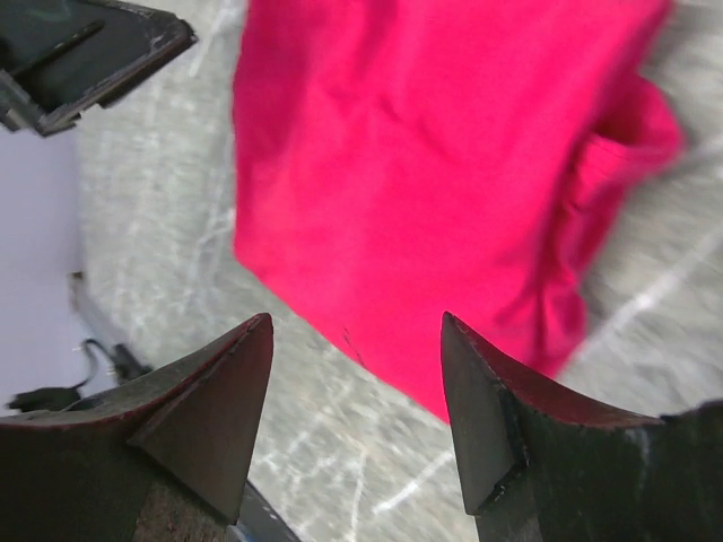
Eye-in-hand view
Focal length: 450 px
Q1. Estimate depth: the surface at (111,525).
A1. Looks like 6.3 centimeters.

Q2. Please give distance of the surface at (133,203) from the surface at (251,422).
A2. That's roughly 47.9 centimeters.

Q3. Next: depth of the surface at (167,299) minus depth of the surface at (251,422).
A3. by 37.8 centimeters

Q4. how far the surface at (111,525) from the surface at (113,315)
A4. Estimated: 65.8 centimeters.

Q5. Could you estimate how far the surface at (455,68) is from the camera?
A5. Roughly 20.1 centimeters.

